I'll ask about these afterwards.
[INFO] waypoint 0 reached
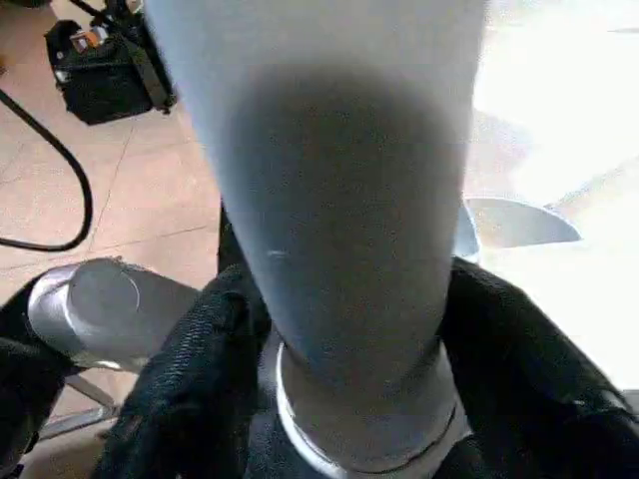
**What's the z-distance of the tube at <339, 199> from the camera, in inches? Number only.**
2.1

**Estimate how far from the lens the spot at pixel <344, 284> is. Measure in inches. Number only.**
2.6

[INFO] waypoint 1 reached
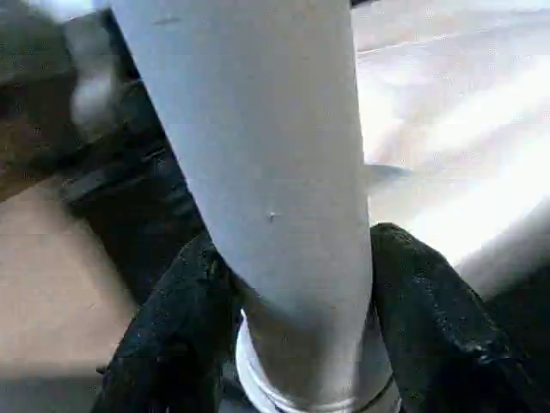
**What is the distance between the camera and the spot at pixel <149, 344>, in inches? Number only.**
2.5

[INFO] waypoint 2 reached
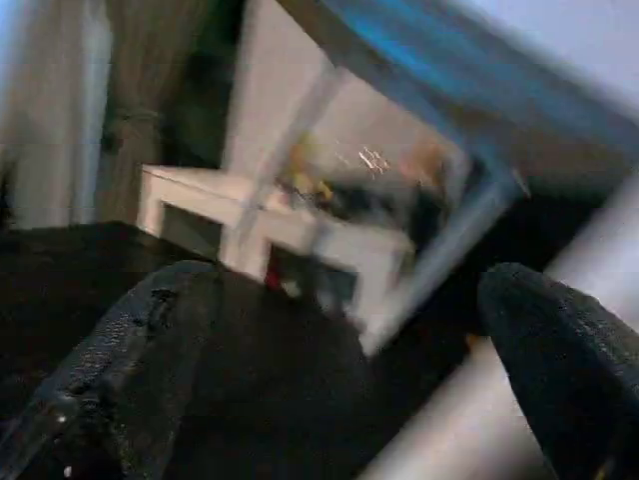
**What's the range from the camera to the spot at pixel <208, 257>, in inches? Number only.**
37.6

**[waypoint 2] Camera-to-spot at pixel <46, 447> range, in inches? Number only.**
2.1

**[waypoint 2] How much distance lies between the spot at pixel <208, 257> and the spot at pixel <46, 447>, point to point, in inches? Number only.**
36.6

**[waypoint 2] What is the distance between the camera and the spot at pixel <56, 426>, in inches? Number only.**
2.1

